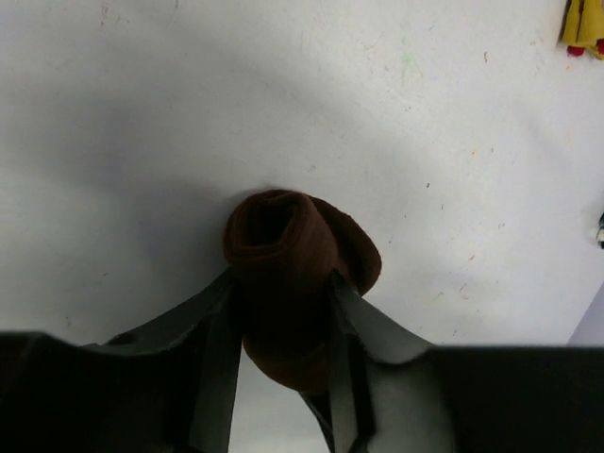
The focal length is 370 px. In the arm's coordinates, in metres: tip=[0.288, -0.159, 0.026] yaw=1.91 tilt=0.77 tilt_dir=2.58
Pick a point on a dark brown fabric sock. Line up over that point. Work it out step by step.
Dark brown fabric sock: at (286, 240)
Spot straight below the gripper: (285, 272)
Gap right in the image ≈ -0.008 m
Gap up in the image ≈ 0.022 m
Image right, in the arm's axes = (cos(yaw), sin(yaw)) = (cos(1.91), sin(1.91)) = (-0.333, 0.943)
Image up, in the arm's axes = (-sin(yaw), cos(yaw)) = (-0.943, -0.333)
Move = gap right × image right + gap up × image up = -0.008 × (-0.333, 0.943) + 0.022 × (-0.943, -0.333) = (-0.018, -0.015) m
New position = tip + move = (0.288, -0.159) + (-0.018, -0.015) = (0.270, -0.174) m
Length of the move = √((-0.018)² + (-0.015)²) = 0.023 m
Lined up before moving (within 0.02 m)? 0.023 ≥ 0.02, so no
